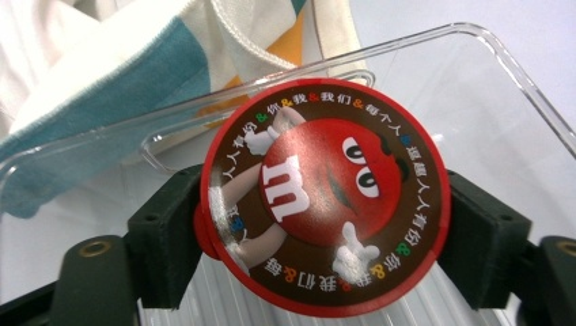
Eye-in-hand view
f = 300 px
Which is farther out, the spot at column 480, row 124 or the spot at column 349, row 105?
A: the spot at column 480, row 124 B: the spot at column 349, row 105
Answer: A
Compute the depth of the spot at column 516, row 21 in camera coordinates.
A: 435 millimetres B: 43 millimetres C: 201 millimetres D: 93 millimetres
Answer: C
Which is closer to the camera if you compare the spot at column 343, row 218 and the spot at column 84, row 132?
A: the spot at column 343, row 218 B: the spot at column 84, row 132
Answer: A
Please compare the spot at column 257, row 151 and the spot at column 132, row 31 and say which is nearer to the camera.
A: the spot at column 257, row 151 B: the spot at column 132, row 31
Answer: A
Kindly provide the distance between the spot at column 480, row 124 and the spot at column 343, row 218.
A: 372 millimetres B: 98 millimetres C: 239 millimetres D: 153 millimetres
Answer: D
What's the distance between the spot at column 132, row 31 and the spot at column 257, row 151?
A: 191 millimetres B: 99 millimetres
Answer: B
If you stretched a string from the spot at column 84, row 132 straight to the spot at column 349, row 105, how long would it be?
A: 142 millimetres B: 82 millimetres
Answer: B
